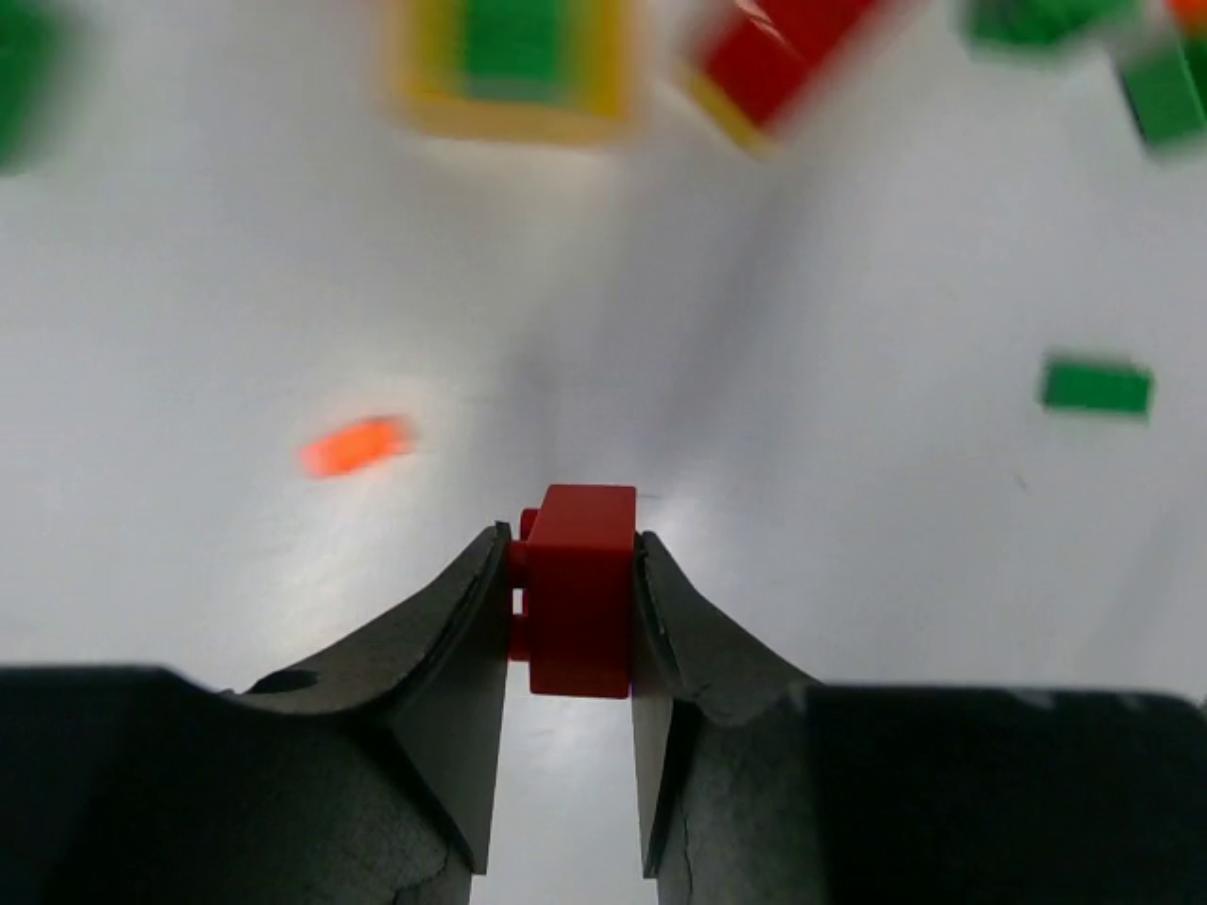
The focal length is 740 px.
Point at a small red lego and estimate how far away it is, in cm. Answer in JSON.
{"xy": [579, 591], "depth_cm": 13.1}
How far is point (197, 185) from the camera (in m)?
0.202
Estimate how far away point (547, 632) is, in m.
0.134
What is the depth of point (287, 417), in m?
0.216
